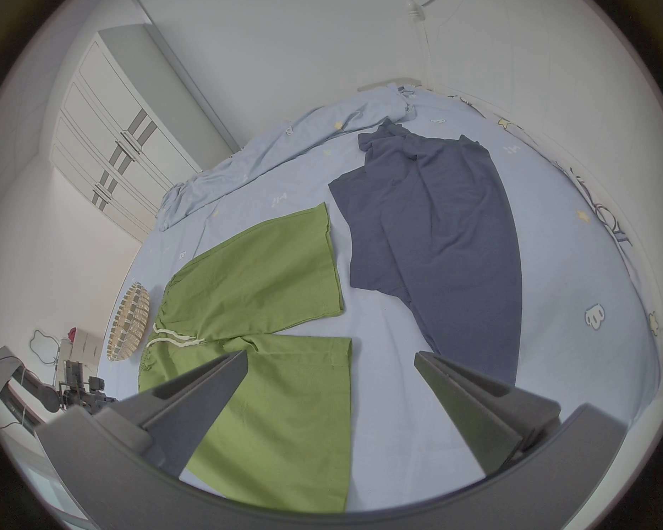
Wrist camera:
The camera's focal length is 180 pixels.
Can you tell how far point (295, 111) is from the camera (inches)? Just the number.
47.3

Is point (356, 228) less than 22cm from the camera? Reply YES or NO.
NO

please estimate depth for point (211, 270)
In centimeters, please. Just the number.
35.1

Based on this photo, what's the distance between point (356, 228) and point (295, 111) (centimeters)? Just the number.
150.8

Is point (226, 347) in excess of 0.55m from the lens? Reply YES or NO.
NO

